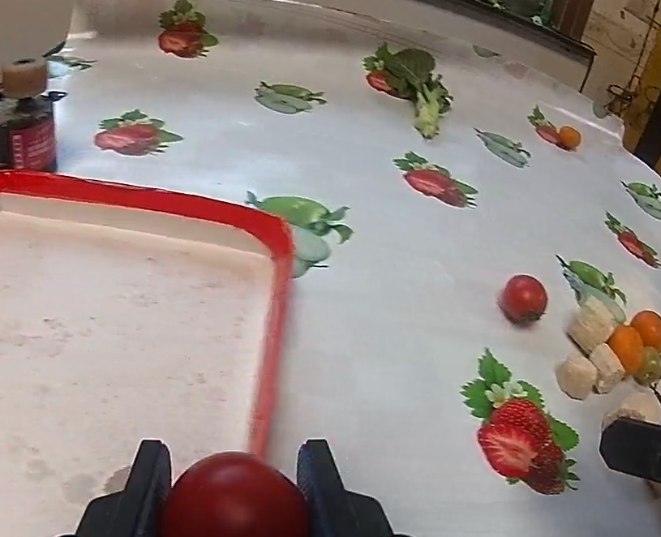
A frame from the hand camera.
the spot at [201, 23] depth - 56.9cm
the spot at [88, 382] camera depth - 20.2cm
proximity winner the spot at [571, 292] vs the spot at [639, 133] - The spot at [571, 292]
